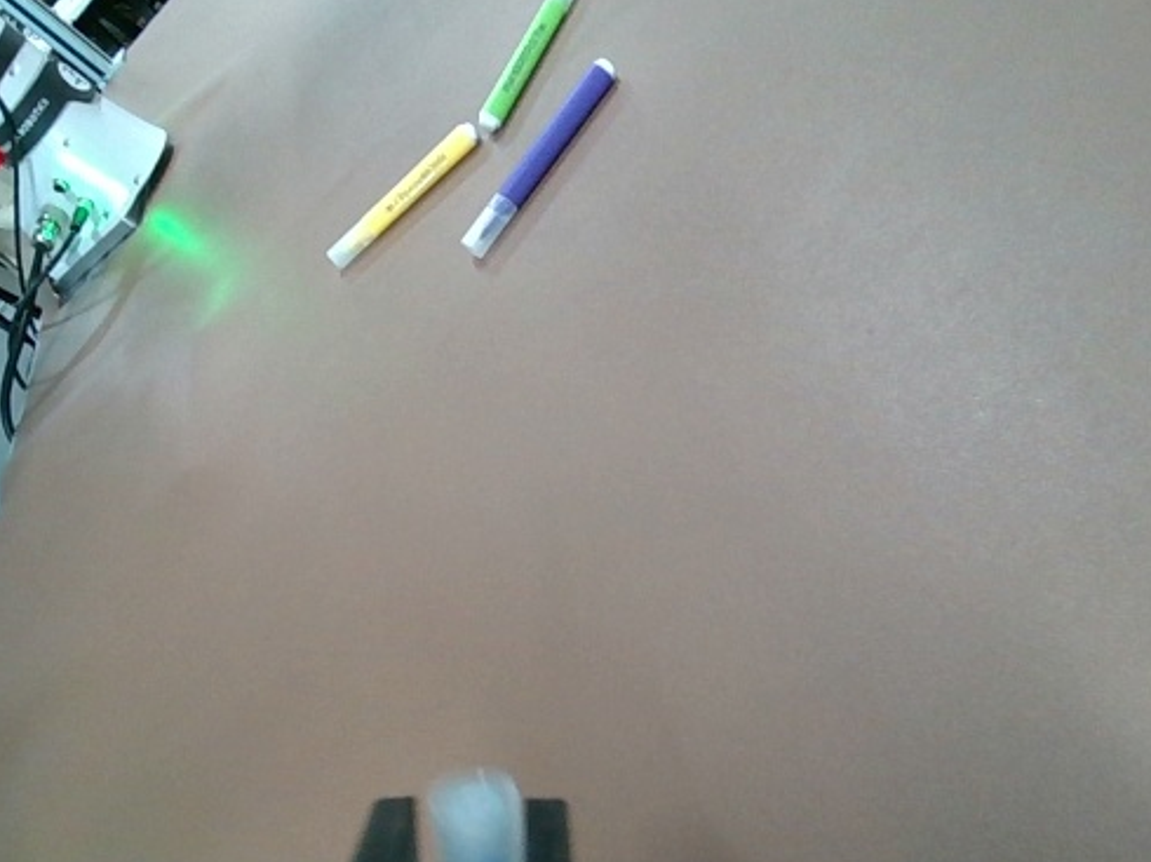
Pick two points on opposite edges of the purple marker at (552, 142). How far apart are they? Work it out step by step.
True size ≈ 13.2 cm
Edge pixels: (470, 253), (611, 65)
Apparent size = √((611 - 470)² + (253 - 65)²) = 235 px
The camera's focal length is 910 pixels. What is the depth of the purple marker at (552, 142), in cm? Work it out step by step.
Distance from the camera = focal length · true size / apparent size = 910 · 13.2 / 235 = 51.1 cm
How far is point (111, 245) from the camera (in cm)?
103.2
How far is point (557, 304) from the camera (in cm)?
46.5
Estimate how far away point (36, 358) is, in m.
1.056
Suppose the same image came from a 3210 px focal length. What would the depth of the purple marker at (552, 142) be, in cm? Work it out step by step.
Distance from the camera = focal length · true size / apparent size = 3210 · 13.2 / 235 = 180.3 cm
